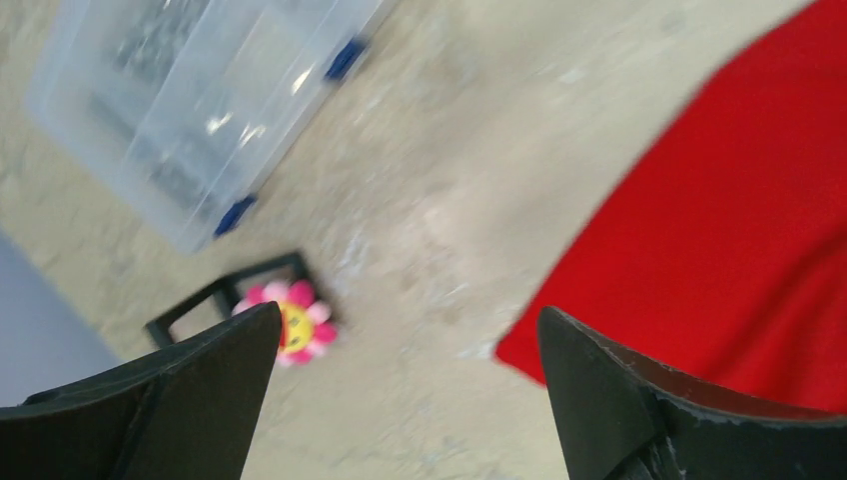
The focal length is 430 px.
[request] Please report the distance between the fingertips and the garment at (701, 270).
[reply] ~0.194 m
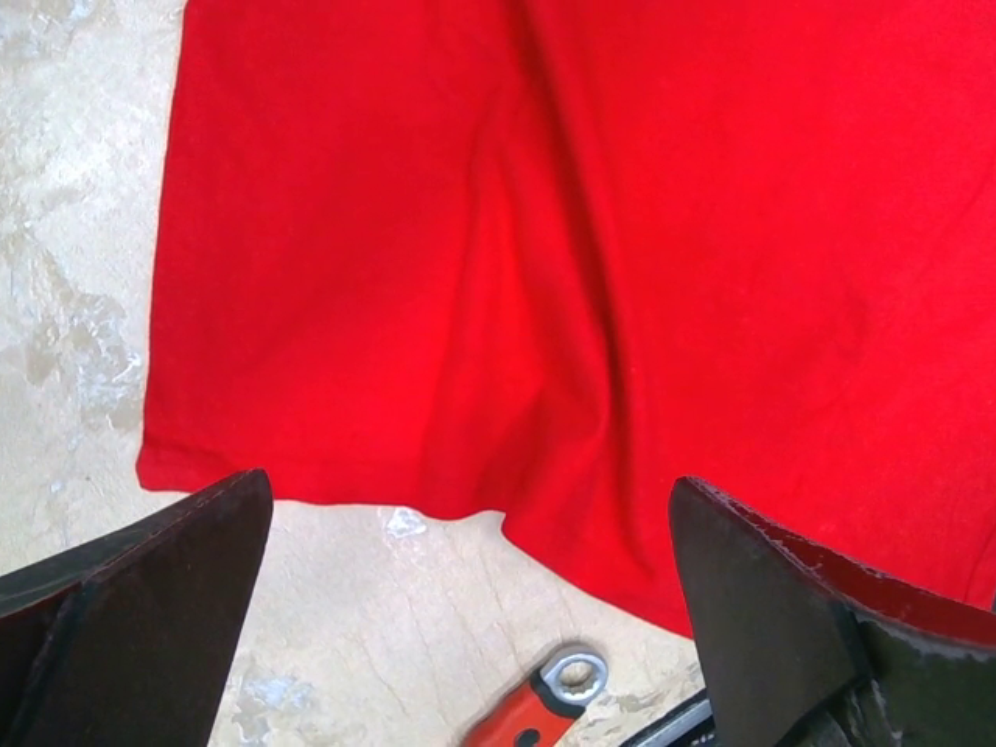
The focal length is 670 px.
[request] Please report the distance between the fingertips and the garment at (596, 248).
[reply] ~0.158 m
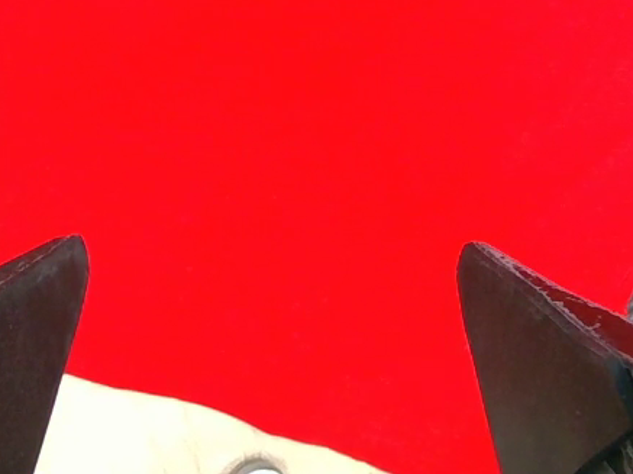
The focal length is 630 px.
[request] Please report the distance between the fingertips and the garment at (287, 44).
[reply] ~0.173 m
